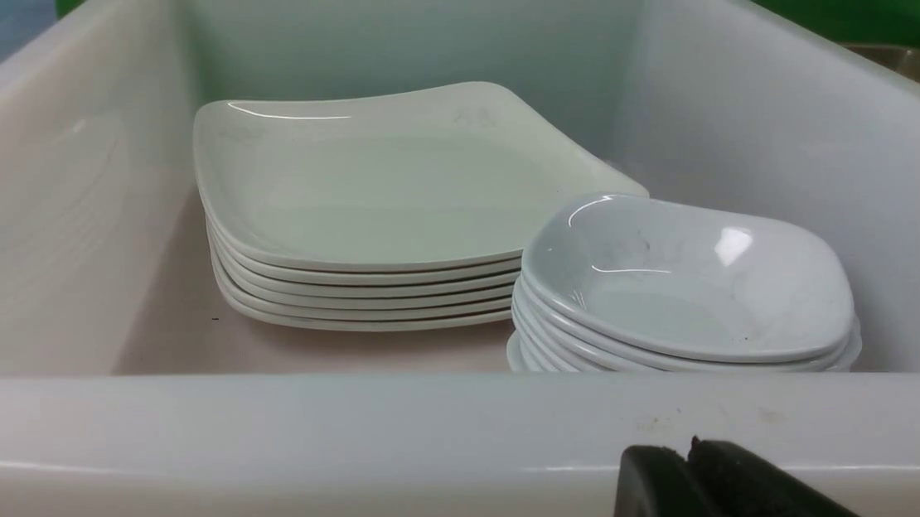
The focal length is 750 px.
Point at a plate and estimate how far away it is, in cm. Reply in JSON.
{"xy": [414, 181], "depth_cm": 47.2}
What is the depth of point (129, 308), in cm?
40.3
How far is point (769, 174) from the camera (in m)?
0.382
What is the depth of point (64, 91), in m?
0.322
